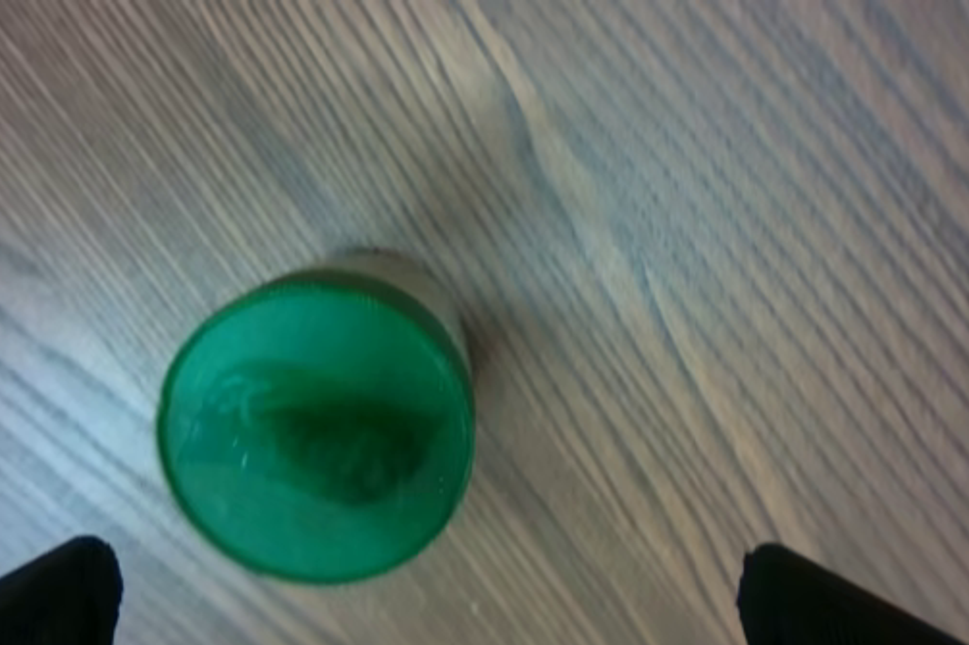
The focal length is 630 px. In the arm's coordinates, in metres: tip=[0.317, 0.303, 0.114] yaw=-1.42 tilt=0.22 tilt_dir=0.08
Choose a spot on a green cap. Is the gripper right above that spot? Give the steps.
Green cap: at (318, 407)
Spot straight below the gripper: (440, 481)
Offset right in the picture ≈ -0.024 m
Offset up in the picture ≈ 0.016 m
Picture right, in the arm's axes = (cos(yaw), sin(yaw)) = (cos(-1.42), sin(-1.42)) = (0.150, -0.989)
Picture up, in the arm's axes = (-sin(yaw), cos(yaw)) = (0.989, 0.150)
Move = offset right × picture right + offset up × picture up = -0.024 × (0.150, -0.989) + 0.016 × (0.989, 0.150) = (0.012, 0.026) m
New position = tip + move = (0.317, 0.303) + (0.012, 0.026) = (0.329, 0.329) m
Length of the move = √(0.012² + 0.026²) = 0.029 m
Lined up (within 0.02 m)? 0.029 ≥ 0.02, so no
